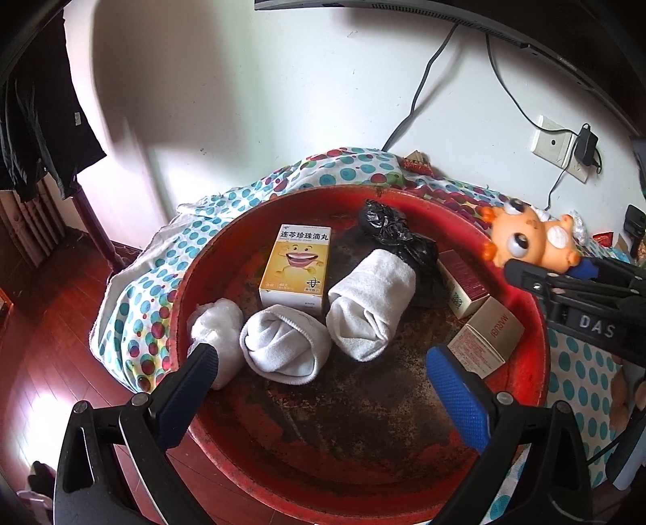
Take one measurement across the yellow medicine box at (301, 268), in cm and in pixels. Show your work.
True span ~ 5.1 cm
Opposite edges: (267, 264), (325, 271)
Span in pixels = sqrt((325 - 267)**2 + (271 - 264)**2) = 58 px
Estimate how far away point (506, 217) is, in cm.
15.5
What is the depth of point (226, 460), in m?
0.098
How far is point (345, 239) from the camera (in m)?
0.279
